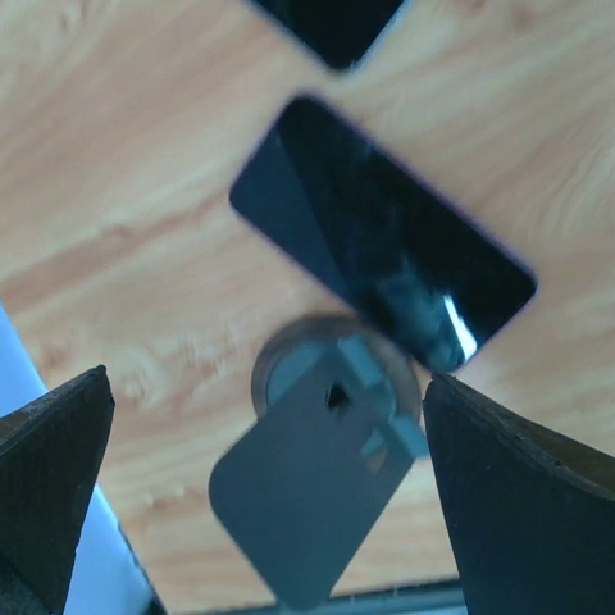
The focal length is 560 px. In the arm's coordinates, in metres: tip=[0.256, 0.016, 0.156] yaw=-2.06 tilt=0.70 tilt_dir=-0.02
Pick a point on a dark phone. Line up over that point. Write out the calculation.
Dark phone: pixel (385, 242)
Going straight down, the gripper lands at: (368, 277)
Error right in the picture ≈ 0.007 m
Error up in the picture ≈ 0.019 m
Picture right, in the arm's axes = (cos(yaw), sin(yaw)) = (cos(-2.06), sin(-2.06)) = (-0.470, -0.883)
Picture up, in the arm's axes = (-sin(yaw), cos(yaw)) = (0.883, -0.470)
Move = error right · picture right + error up · picture up = 0.007 · (-0.470, -0.883) + 0.019 · (0.883, -0.470) = (0.013, -0.015) m
Goal = tip + move = (0.256, 0.016) + (0.013, -0.015) = (0.269, 0.001) m
Distance to move = √(0.013² + (-0.015)²) = 0.01985 m
Lined up already (within 0.02 m)? 0.01985 < 0.02, so yes
